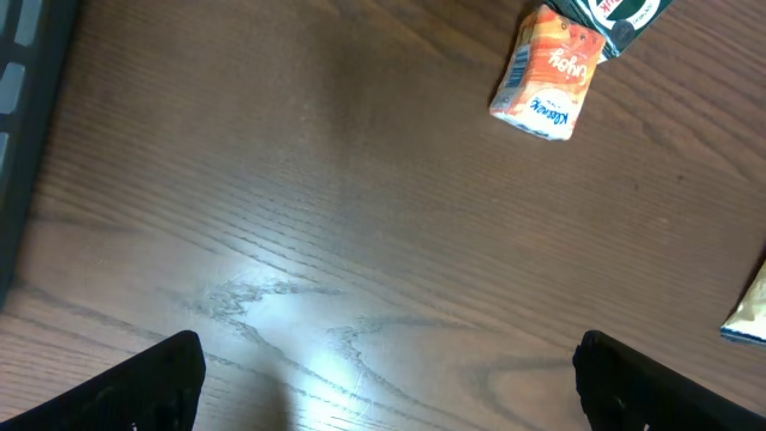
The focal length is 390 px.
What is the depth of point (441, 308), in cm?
29.7
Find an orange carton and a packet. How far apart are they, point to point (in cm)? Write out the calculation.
Orange carton: pixel (539, 101), depth: about 25.1 cm
Packet: pixel (620, 18), depth: about 25.4 cm
Difference in the image plane: about 7.9 cm
Depth difference = 25.4 - 25.1 = 0.3 cm
Straight-line distance = sqrt(difference in the image plane^2 + depth difference^2) = sqrt(7.9^2 + 0.3^2) = 7.9 cm
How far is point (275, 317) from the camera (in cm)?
27.8
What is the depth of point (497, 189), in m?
0.290
